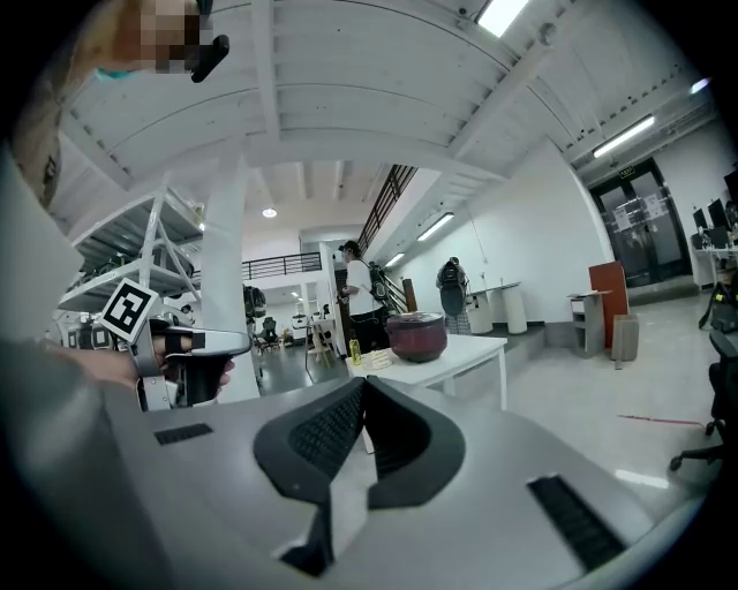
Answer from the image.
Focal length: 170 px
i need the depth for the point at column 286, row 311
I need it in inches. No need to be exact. 282in
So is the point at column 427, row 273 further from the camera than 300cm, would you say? Yes
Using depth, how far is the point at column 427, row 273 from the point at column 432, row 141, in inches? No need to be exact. 139in
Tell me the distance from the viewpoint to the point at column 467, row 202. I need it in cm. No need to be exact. 301cm
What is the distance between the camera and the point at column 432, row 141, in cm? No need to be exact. 164cm
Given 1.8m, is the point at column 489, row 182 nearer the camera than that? No
